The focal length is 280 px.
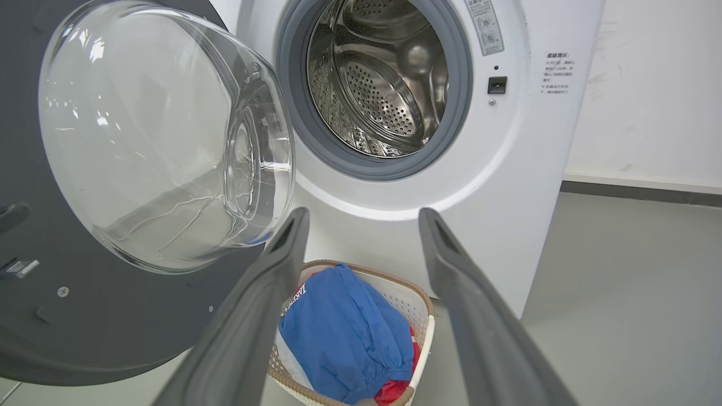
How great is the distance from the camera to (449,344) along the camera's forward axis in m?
0.562

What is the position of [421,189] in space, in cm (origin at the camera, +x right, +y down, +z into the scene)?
(11.3, -1.8, 50.3)

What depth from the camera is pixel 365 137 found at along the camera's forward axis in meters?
0.872

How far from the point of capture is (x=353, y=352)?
478 mm

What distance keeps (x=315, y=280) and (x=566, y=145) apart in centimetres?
48.0

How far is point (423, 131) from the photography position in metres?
0.838

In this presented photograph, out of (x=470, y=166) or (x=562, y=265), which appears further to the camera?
(x=562, y=265)

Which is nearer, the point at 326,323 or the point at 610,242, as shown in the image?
the point at 326,323

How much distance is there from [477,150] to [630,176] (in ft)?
2.554

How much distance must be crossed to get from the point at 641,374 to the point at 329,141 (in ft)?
2.377

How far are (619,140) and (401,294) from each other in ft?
2.696

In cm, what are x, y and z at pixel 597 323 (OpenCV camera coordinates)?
(49.6, 26.1, 55.7)

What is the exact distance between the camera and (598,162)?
0.852 m

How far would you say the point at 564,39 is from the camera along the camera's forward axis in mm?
299

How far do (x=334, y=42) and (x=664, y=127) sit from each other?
38.18 inches

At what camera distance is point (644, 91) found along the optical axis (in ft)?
2.356

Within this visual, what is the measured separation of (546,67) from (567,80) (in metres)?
0.029

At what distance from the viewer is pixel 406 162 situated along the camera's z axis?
485mm

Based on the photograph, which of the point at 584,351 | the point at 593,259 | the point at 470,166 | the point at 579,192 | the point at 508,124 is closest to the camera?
the point at 508,124

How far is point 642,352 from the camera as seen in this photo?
49.3 centimetres

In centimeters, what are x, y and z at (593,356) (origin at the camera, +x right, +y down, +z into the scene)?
(44.7, 30.0, 50.5)

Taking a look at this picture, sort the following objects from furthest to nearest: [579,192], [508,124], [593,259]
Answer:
[579,192] > [593,259] > [508,124]
